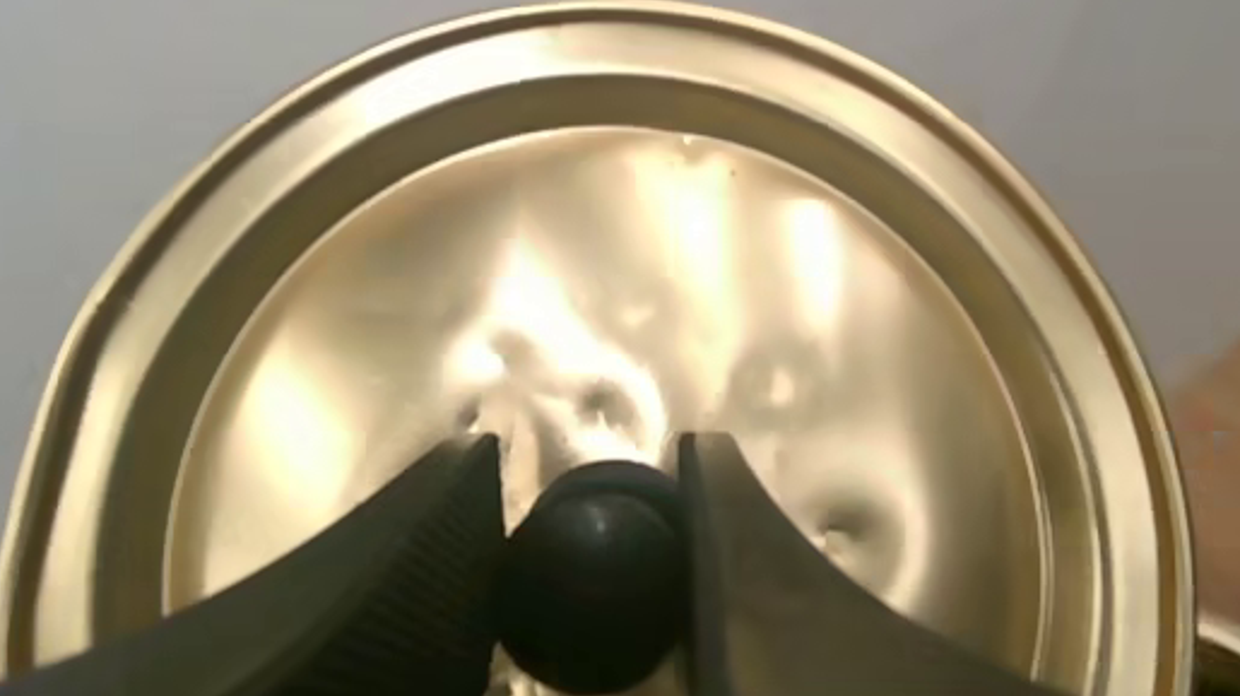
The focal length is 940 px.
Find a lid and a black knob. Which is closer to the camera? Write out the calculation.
Lid: at (586, 232), depth ~ 16.0 cm
Black knob: at (591, 581), depth ~ 11.5 cm
Depths: 11.5 < 16.0
Closer: black knob
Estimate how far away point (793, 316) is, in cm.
15.7
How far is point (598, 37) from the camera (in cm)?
15.8
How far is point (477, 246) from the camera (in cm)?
16.0
